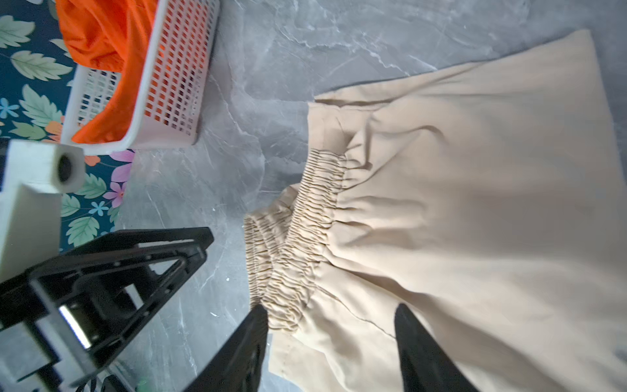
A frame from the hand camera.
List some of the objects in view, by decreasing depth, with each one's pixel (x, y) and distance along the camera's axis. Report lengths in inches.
- orange cloth: [113, 35], 13.3 in
- white plastic basket: [166, 113], 13.1 in

